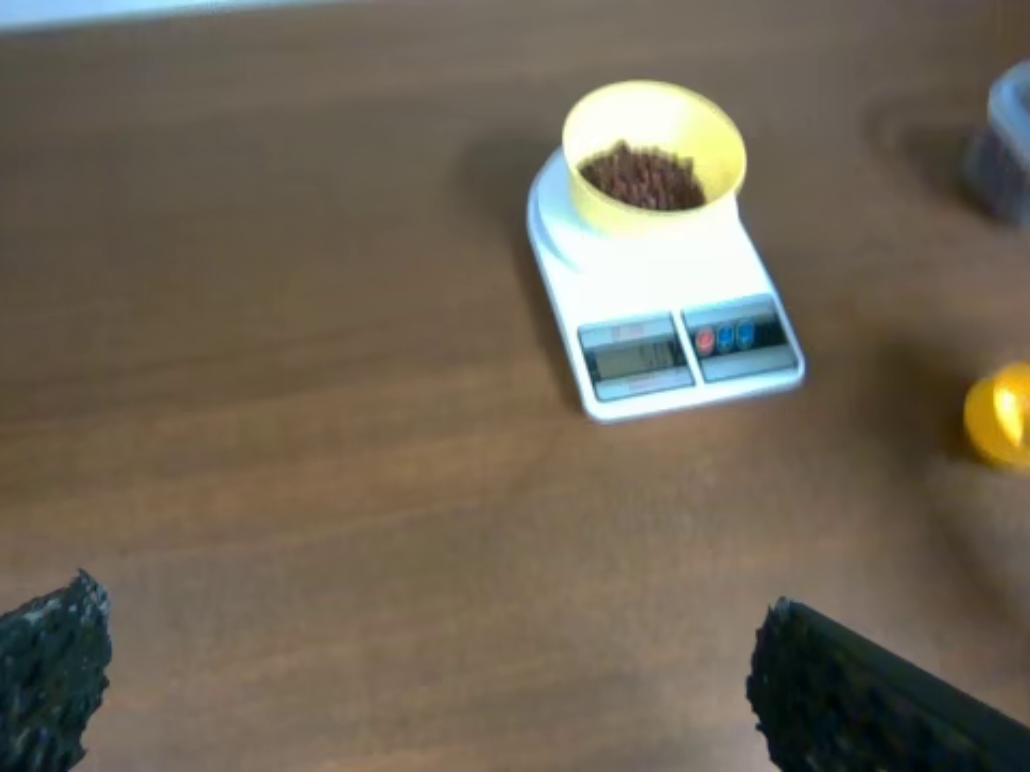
Is the left half of the image free of the scale near (672, 322)?
Answer: Yes
Assuming grippers parked at each side edge of the image and the closer one picks things up, will the right gripper pick up the scale near (672, 322)?
Answer: Yes
